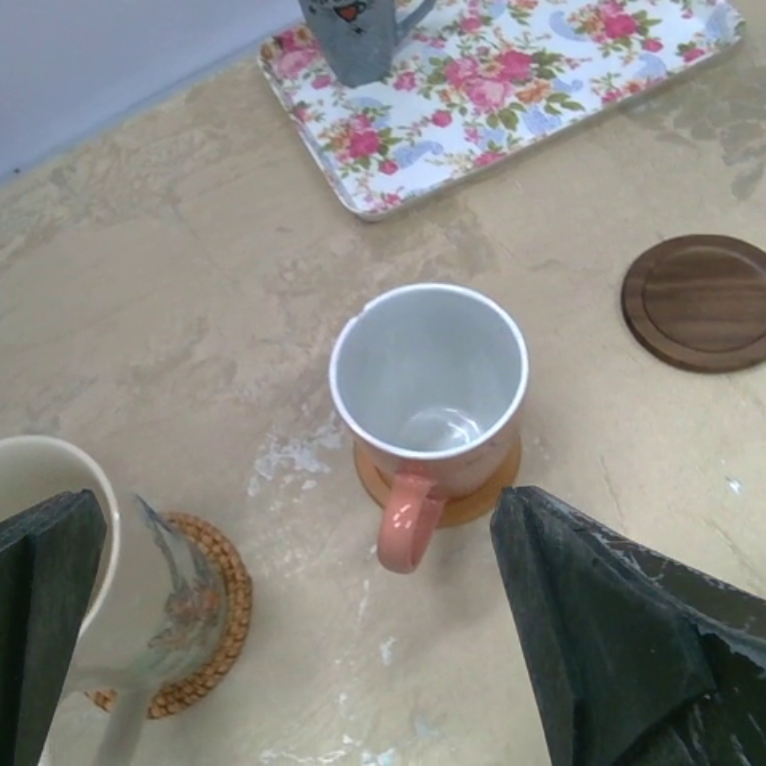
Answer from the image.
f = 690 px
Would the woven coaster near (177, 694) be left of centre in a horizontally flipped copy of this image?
no

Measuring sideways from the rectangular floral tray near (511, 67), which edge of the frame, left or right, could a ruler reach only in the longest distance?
left

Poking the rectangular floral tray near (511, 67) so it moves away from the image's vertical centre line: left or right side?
left

